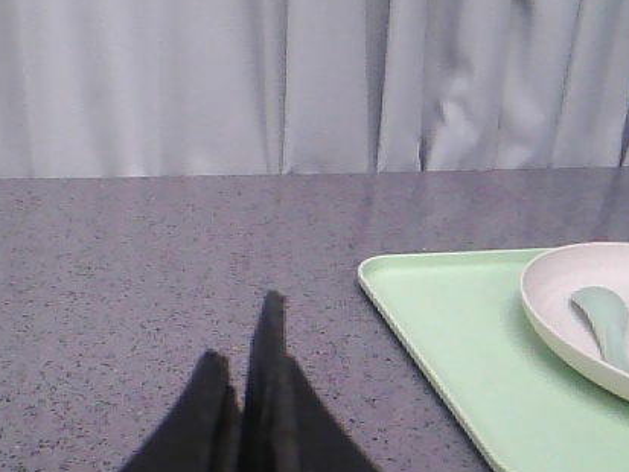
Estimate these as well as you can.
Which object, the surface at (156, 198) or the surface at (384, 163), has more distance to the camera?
The surface at (384, 163) lies farther out.
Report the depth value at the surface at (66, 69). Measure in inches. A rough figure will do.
28 in from the camera.
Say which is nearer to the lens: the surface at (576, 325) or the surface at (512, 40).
Pretty sure it's the surface at (576, 325).
